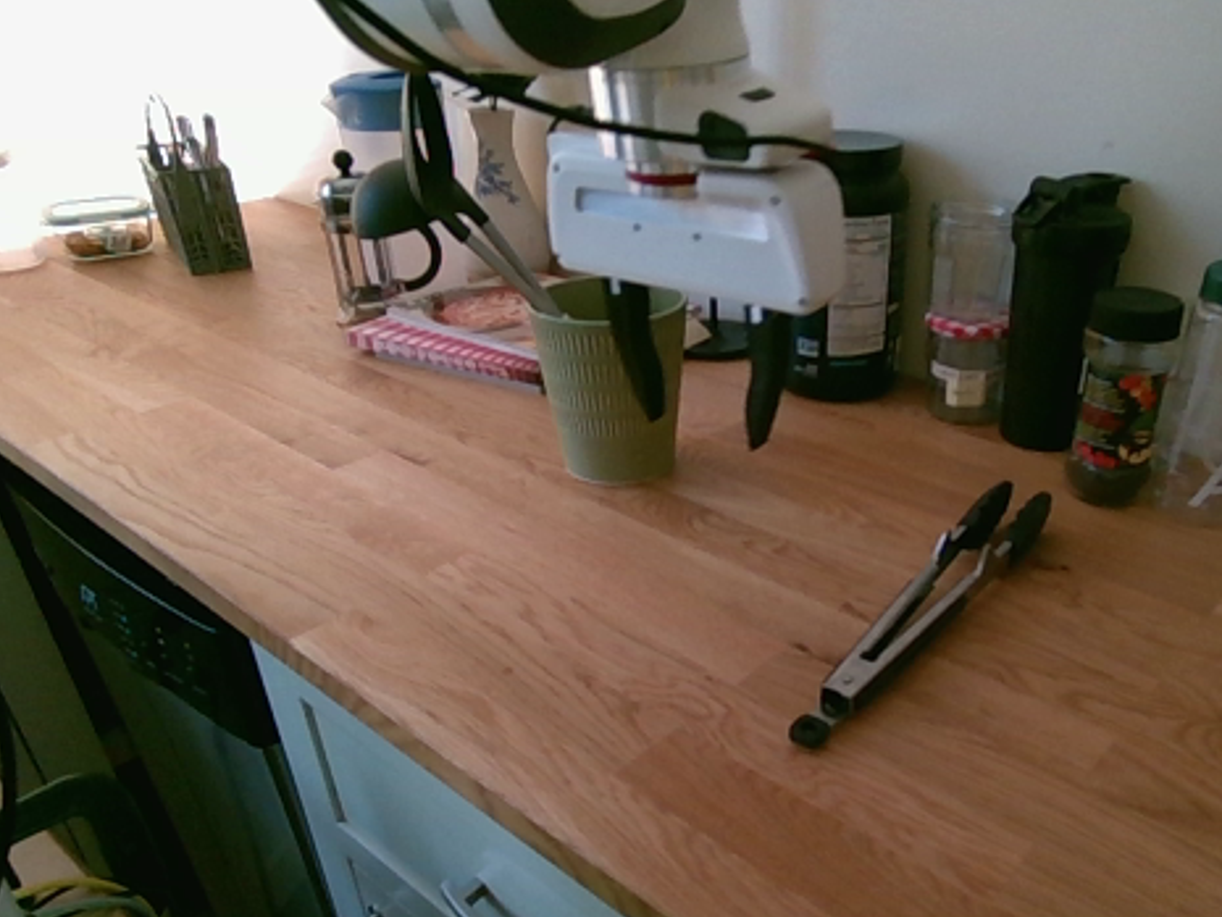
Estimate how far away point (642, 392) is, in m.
0.680
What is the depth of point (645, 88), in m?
0.530
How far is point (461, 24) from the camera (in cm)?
46.3
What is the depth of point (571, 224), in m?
0.637
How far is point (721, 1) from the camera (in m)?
0.525
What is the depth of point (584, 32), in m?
0.455
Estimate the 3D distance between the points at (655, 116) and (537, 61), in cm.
8.3
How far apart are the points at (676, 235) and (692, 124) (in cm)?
7.3
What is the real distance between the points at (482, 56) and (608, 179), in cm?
13.0
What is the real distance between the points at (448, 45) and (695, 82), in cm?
12.2
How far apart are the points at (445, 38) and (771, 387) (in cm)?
25.7
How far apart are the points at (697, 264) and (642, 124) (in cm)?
8.2
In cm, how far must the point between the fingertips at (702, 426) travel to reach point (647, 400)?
4.3
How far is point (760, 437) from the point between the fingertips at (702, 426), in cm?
4.8
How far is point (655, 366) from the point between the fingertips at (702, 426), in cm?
5.2
